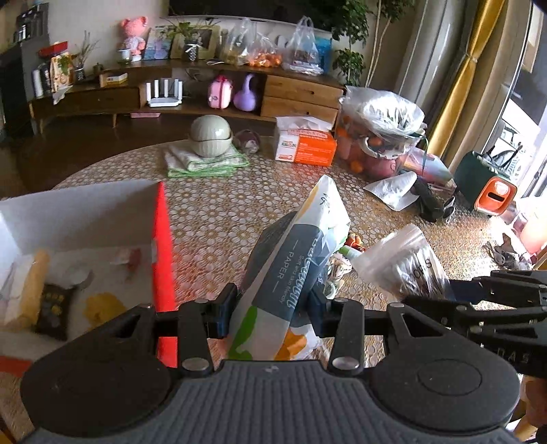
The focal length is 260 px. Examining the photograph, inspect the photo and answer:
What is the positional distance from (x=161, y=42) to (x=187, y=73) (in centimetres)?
33.6

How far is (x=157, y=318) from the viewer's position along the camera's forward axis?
0.088 meters

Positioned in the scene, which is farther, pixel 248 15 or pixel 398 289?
pixel 248 15

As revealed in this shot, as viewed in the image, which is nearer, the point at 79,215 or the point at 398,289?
the point at 398,289

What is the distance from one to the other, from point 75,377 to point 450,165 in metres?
1.945

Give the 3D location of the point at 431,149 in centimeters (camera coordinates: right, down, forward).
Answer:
(110.5, -53.8, 145.4)

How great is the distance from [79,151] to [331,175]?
170.4 cm

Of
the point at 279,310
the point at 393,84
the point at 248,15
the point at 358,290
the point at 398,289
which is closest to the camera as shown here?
the point at 279,310

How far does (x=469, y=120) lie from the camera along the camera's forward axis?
3.915 ft

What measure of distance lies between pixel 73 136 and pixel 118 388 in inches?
86.52

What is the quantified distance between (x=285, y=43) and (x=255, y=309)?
6.212ft

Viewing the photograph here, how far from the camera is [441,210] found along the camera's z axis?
0.475 metres

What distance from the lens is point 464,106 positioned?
1191 millimetres

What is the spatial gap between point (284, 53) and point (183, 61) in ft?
2.277

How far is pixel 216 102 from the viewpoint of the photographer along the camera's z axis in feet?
4.950

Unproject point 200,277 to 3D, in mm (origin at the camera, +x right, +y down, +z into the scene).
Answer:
(-93, 65, 323)

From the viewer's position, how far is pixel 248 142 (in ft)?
1.813

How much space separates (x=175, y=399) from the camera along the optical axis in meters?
0.046

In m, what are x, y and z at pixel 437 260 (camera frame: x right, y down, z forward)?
(0.133, 0.026, 0.173)

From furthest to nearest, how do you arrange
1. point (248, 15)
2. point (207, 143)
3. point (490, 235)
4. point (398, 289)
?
point (248, 15)
point (490, 235)
point (207, 143)
point (398, 289)

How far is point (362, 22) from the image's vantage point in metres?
1.151

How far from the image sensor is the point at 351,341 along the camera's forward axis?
0.226 ft

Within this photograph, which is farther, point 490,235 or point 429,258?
point 490,235
